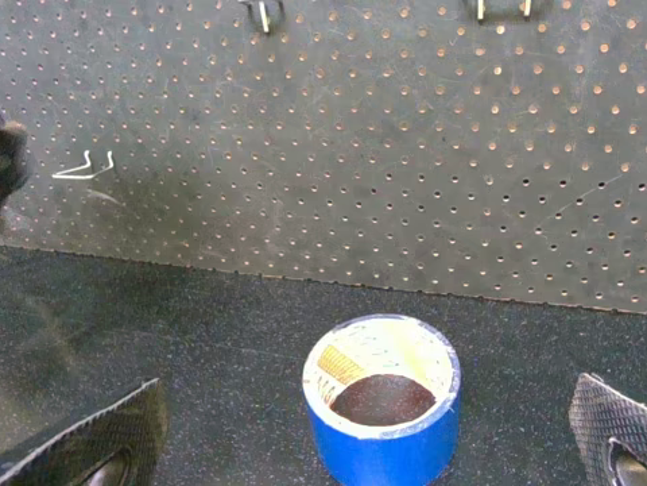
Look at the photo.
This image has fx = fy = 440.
Question: Need the left-right offset of the blue tape roll at (383, 397) wrt the fingertips. Measure in mm.
Answer: right: 6

Question: How far should the fingers shift up or down, in the wrist frame, to be in line with the blue tape roll at (383, 397)? Measure in mm.
Answer: down: 153

Question: How far ahead of the fingertips, along the gripper's axis, is the blue tape roll at (383, 397)? Measure in mm.
Answer: 138

